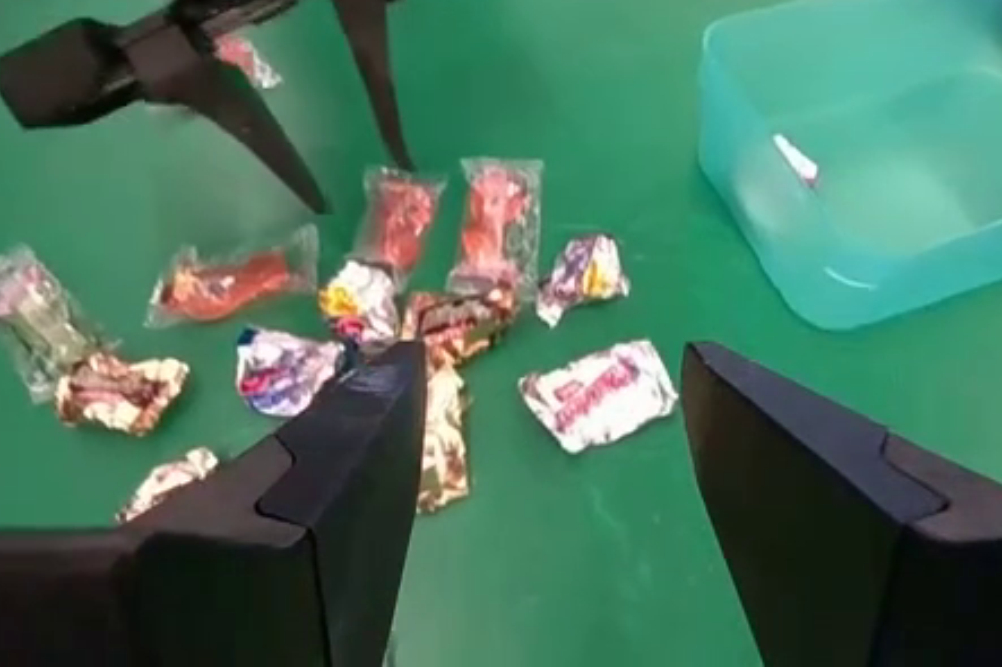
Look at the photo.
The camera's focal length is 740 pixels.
What's the 3D distance the teal translucent rectangular plastic bin located at [996, 93] to the candy located at [593, 399]? I need it in cm.
Answer:
26.0 cm
is the candy located at [593, 399] thinner than 1.9 cm across
Write 1 for yes and 0 for no.
Answer:
0
What's the depth to the candy located at [593, 399]? I need it in cm.
Answer:
27.2 cm
how long is the candy located at [593, 399]
I need it in cm.
Answer:
5.0 cm
